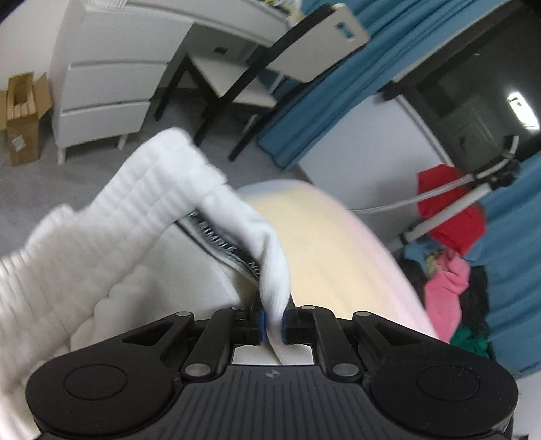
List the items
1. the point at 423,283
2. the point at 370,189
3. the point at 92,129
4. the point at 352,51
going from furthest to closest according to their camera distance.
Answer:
the point at 370,189 → the point at 423,283 → the point at 352,51 → the point at 92,129

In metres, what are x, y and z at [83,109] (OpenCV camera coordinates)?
(-0.625, -0.419, 0.579)

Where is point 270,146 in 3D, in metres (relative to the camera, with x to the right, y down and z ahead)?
(-0.013, -0.595, 1.609)

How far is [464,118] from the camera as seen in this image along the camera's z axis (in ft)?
3.504

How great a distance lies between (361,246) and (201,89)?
942 millimetres

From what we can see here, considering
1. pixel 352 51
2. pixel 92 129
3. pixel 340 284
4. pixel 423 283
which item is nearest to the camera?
pixel 340 284

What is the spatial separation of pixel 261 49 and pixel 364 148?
3.081ft

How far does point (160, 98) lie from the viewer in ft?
3.940

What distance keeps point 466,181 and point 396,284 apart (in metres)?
0.721

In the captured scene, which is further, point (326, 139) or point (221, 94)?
point (326, 139)

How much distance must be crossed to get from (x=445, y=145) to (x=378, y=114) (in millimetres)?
462

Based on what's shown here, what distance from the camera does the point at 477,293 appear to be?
3.342 ft

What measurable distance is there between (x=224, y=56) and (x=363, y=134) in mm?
954

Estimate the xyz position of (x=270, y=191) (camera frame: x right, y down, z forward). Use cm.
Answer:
(-0.3, -6.4, 35.9)

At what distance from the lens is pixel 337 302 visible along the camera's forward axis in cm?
29.2

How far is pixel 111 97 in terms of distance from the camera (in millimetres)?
634

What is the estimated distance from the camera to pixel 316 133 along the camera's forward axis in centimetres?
148.4

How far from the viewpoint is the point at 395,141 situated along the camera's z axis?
1315 millimetres

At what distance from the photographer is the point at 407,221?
1.375 m

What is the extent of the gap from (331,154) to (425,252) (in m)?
0.864

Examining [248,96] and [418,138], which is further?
[418,138]

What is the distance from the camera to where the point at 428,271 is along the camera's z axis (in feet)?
3.493
